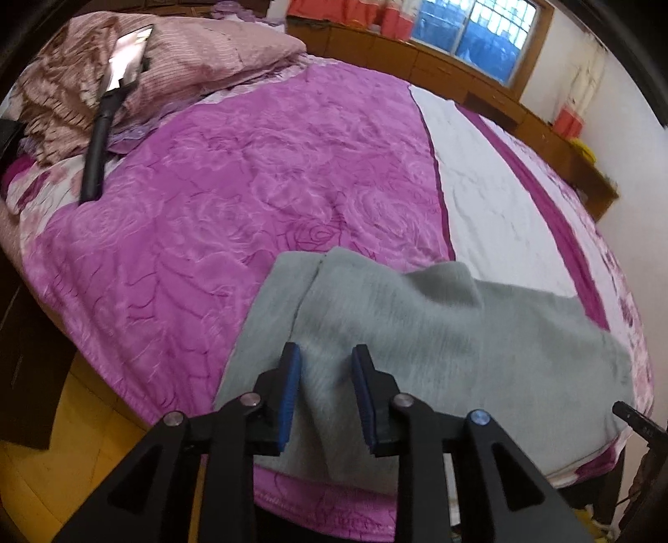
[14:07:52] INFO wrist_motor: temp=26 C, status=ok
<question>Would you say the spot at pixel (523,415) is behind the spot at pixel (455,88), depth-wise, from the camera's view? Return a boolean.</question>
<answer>false</answer>
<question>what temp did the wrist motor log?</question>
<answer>The wrist motor logged 26 C.</answer>
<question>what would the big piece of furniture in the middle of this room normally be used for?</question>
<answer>It's a bed, used for sleeping on.</answer>
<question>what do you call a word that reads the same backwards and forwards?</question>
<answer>a palindrome</answer>
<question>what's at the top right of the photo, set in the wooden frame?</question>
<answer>a window</answer>
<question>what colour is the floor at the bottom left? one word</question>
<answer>Yellow</answer>
